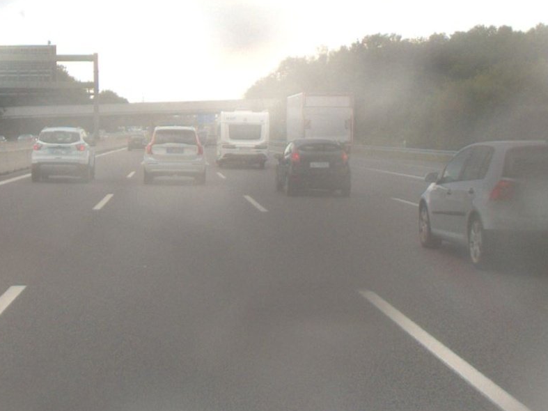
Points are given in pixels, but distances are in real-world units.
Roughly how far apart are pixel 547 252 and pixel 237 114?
39.6 meters

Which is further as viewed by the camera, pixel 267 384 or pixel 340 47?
pixel 340 47

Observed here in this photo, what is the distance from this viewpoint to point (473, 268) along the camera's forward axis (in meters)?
13.6

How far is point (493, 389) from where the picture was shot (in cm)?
713

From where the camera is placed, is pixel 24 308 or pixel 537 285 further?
pixel 537 285

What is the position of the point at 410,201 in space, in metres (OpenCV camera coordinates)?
(3.25, -0.10, 27.24)

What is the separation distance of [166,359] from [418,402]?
6.29 ft

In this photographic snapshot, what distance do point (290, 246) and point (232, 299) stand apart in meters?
5.12

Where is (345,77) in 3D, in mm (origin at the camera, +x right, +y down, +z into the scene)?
(3440, -5884, 54448)

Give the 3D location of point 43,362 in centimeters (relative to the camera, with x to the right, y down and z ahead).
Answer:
(-155, 100, 753)

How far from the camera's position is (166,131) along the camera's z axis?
3310 centimetres

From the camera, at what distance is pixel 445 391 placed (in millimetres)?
7146

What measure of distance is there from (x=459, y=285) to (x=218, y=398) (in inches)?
237

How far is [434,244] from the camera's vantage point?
16.3m

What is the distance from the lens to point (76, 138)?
3331cm

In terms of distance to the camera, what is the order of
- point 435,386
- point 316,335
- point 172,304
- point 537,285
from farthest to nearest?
point 537,285 > point 172,304 > point 316,335 > point 435,386

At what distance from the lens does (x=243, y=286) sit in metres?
11.5

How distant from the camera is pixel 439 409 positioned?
6539 mm

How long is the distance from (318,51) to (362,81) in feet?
8.31

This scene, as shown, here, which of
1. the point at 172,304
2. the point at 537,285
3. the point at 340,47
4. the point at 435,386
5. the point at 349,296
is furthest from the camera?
the point at 340,47

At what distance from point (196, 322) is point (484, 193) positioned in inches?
170

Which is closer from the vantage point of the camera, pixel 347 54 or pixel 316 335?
pixel 316 335

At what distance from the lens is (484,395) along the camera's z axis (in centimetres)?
696
